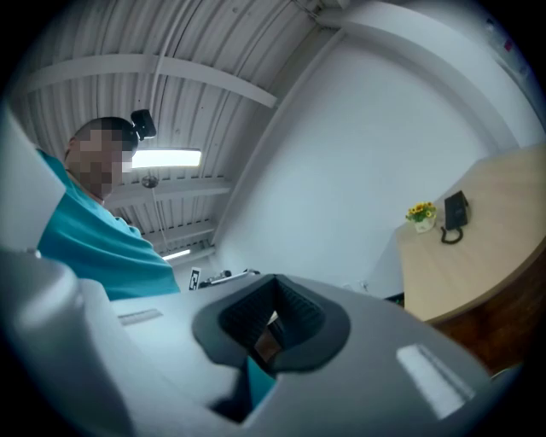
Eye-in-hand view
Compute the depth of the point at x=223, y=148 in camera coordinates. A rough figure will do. The depth is 1.70 m.
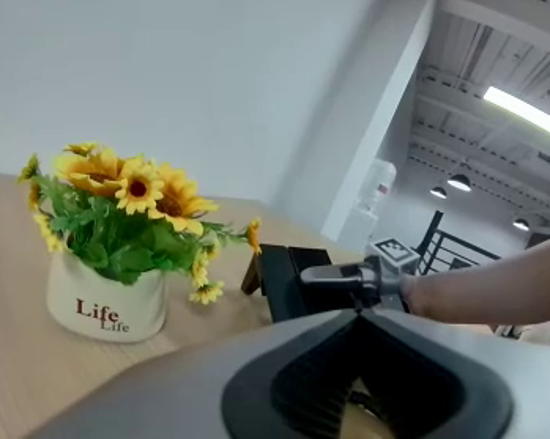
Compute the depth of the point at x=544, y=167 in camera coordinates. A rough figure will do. The depth is 1.91 m.
